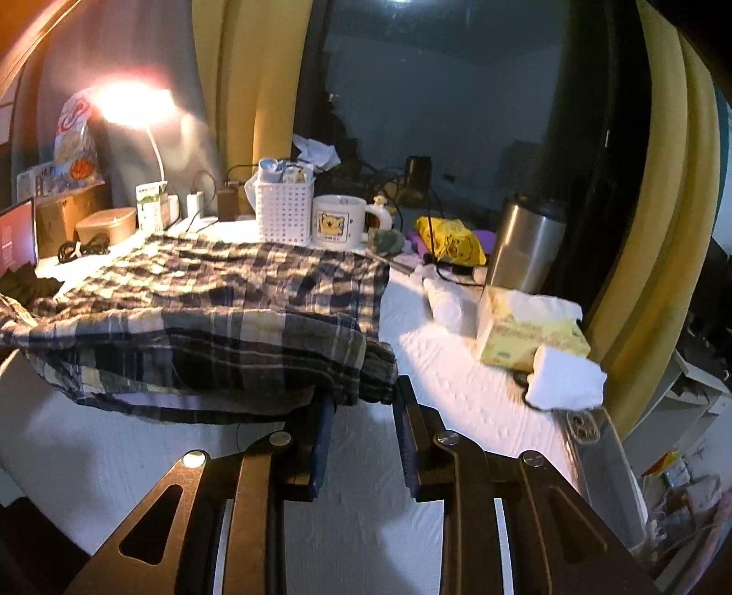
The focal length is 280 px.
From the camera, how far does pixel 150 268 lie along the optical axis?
348mm

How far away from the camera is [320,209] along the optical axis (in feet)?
1.511

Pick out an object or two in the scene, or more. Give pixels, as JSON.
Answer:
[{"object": "plaid pants", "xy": [219, 301]}]

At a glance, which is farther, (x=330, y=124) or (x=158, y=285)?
(x=330, y=124)

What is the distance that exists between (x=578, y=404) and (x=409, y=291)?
0.260 metres

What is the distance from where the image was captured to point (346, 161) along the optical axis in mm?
524

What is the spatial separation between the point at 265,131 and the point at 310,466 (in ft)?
1.781

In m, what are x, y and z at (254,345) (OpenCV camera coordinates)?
(-0.041, 0.012, 0.101)

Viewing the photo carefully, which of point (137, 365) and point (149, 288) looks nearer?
point (137, 365)

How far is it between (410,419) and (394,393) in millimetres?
25

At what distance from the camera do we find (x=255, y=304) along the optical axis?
28.0 centimetres

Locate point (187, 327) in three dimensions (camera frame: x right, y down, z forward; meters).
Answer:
(-0.071, 0.006, 0.097)

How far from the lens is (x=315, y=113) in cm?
45.9

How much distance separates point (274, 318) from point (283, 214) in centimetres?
39.9

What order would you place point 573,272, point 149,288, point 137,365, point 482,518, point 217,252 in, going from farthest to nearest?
point 573,272
point 217,252
point 149,288
point 137,365
point 482,518

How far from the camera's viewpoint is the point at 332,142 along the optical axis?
49.8cm

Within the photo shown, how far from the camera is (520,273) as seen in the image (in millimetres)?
306

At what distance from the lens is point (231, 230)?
1.601ft
